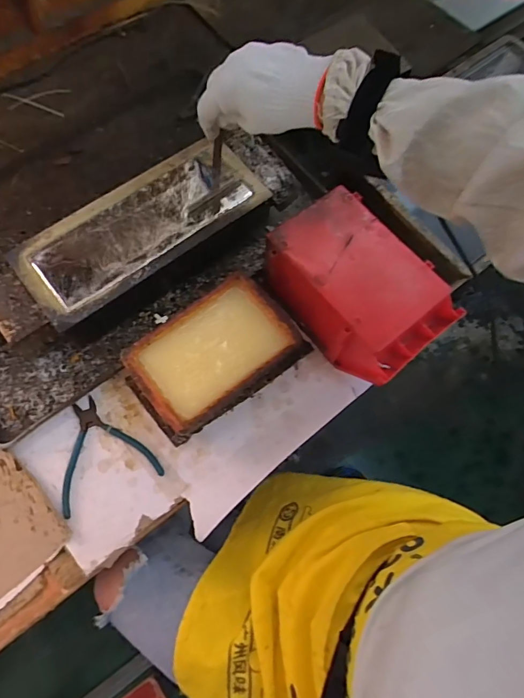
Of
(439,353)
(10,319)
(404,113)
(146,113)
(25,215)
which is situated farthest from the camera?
(439,353)

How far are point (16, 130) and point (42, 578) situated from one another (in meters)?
0.710

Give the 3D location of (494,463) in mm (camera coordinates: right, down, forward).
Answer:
(797, 394, 1469)

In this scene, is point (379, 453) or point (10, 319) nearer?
point (10, 319)

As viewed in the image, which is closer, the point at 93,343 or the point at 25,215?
the point at 93,343

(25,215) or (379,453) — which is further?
(379,453)

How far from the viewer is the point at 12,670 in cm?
118.7

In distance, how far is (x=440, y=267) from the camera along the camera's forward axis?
660 mm

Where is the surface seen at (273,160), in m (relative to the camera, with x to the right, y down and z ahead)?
(0.017, -0.275, 0.624)

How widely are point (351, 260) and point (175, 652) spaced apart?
53.7 cm

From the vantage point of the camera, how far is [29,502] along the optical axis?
1.797 ft

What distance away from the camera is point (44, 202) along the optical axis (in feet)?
2.260

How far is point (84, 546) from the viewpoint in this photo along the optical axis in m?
0.528

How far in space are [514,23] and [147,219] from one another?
7.639 feet

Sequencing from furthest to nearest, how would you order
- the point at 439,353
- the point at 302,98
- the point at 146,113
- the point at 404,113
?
the point at 439,353
the point at 146,113
the point at 302,98
the point at 404,113

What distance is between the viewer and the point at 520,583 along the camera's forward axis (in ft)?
0.731

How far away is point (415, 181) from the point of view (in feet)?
1.245

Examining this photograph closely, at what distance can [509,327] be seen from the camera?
184.9 cm

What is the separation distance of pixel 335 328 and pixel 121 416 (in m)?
0.311

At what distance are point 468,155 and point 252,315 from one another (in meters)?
0.324

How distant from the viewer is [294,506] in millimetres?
612

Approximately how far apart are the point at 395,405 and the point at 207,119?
1.242 metres

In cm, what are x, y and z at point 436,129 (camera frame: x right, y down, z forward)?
(13.2, -16.6, 32.3)
